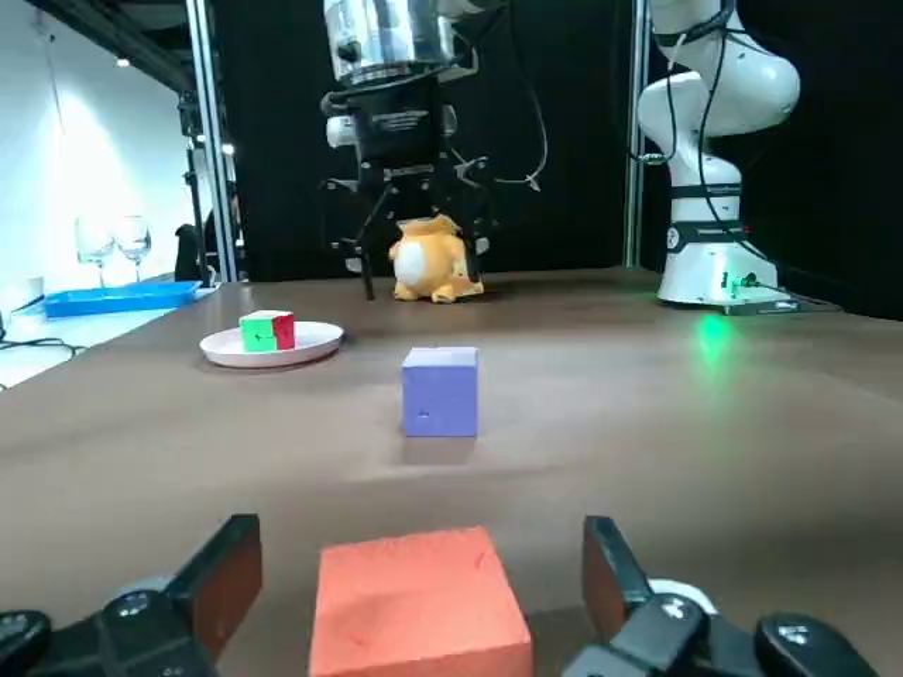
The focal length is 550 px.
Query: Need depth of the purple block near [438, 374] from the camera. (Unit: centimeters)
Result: 43.1 centimeters
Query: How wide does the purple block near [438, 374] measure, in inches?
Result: 2.3 inches
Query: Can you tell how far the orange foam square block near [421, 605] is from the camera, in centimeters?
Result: 16.8 centimeters
